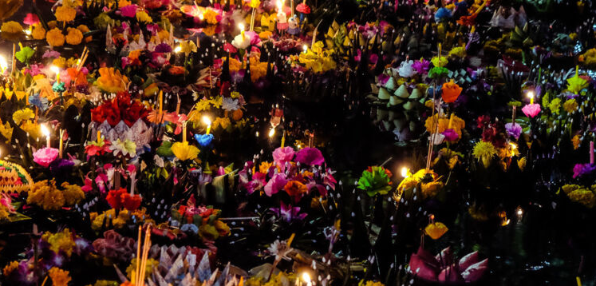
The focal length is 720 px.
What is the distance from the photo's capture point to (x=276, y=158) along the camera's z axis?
13.1 ft

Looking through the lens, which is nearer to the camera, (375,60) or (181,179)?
(181,179)

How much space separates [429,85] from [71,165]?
107 inches

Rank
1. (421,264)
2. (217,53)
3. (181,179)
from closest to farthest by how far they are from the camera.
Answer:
(421,264), (181,179), (217,53)

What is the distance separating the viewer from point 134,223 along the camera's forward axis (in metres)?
3.54

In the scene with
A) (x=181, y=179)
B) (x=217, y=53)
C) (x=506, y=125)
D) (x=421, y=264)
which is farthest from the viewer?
(x=217, y=53)

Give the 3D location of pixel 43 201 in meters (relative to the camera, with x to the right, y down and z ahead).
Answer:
(-1.26, 0.29, 3.64)

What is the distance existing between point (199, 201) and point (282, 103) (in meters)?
1.61

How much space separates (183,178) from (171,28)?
8.31ft

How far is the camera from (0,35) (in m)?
6.33

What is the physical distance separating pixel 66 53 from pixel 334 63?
2.20m

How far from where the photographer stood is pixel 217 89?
5275 millimetres

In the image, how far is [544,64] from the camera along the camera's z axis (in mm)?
6241

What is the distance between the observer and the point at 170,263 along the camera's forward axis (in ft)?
10.4

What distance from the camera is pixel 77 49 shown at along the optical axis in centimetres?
600

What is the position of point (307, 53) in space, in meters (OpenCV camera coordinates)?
(0.08, -0.75, 6.07)

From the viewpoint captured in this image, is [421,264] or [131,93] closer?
[421,264]

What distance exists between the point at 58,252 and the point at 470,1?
5.47 m

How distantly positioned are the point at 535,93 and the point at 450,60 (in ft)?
2.72

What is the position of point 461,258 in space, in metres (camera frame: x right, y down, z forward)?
(0.78, 0.55, 3.40)

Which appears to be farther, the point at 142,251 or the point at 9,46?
the point at 9,46

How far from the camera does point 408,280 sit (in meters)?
3.28

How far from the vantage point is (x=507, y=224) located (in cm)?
405
